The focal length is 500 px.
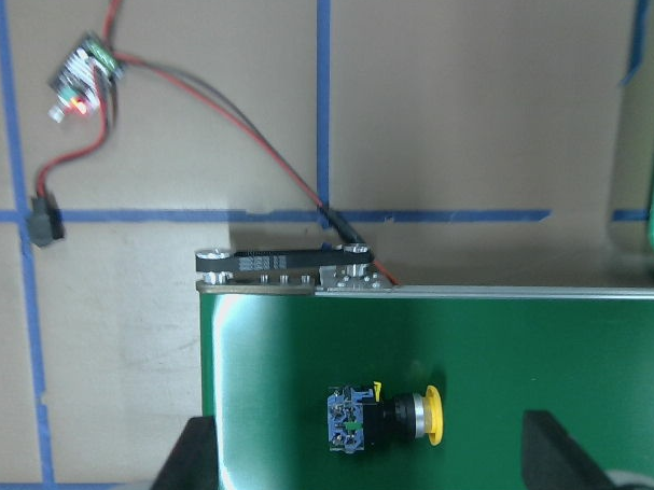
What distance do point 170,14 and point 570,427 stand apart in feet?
1.392

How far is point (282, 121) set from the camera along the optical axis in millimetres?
390

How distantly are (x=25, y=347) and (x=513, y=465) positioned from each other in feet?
1.307

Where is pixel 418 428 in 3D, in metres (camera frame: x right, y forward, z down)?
(0.064, 0.351, 0.129)

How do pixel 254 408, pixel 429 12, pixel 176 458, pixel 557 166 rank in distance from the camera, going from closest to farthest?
pixel 176 458
pixel 254 408
pixel 429 12
pixel 557 166

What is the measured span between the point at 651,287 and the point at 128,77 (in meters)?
0.460

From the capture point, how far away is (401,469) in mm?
363

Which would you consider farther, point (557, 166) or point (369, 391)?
point (557, 166)

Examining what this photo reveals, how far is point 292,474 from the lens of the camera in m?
0.360

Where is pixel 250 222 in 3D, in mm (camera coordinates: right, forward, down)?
(-62, 402, -18)

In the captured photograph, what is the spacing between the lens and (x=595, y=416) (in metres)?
0.364

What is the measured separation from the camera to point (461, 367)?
35.3 cm

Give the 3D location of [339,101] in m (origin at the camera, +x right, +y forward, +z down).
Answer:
(0.010, 0.389, -0.111)

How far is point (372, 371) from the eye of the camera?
0.351 m

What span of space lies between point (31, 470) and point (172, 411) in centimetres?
13.6

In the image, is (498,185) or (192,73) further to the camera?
(498,185)

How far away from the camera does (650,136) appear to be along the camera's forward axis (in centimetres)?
40.2

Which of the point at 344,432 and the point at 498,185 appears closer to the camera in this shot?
the point at 344,432

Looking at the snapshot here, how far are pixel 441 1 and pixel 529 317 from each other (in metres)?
0.243

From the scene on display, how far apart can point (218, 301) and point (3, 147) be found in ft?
0.706

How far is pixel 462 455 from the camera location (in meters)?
0.364

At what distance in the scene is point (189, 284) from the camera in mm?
410

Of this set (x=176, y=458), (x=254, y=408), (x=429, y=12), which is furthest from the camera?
(x=429, y=12)
